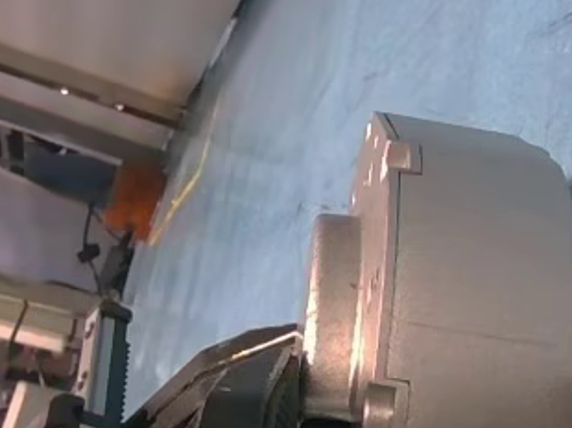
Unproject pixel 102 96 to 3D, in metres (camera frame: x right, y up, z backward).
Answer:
(-0.268, 0.169, -1.115)

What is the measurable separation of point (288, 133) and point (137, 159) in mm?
831

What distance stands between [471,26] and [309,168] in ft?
0.50

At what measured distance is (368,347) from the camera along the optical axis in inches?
3.58

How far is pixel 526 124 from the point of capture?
17.1 centimetres

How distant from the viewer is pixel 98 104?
1.14 meters

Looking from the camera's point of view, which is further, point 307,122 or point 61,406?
point 307,122

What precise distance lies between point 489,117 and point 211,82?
76.2 cm

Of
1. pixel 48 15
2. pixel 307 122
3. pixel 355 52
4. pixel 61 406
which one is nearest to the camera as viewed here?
pixel 61 406

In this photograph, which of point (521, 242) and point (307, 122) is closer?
point (521, 242)

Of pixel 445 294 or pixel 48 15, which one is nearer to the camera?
pixel 445 294

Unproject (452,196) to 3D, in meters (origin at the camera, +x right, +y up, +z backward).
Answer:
(0.024, 0.002, -0.103)

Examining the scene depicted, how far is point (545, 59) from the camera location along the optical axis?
0.17 metres

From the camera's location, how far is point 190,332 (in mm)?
579

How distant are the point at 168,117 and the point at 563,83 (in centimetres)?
101.1

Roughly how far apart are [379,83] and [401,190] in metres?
0.20

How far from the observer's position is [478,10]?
0.22 metres

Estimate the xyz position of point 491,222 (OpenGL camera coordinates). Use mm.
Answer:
(29, -1, -101)

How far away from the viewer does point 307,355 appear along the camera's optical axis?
0.10m

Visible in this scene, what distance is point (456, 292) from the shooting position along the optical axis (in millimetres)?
91

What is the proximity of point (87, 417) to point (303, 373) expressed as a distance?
125 millimetres

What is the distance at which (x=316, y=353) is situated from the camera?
9.7cm

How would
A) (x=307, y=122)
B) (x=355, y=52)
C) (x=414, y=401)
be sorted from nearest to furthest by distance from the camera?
(x=414, y=401) < (x=355, y=52) < (x=307, y=122)
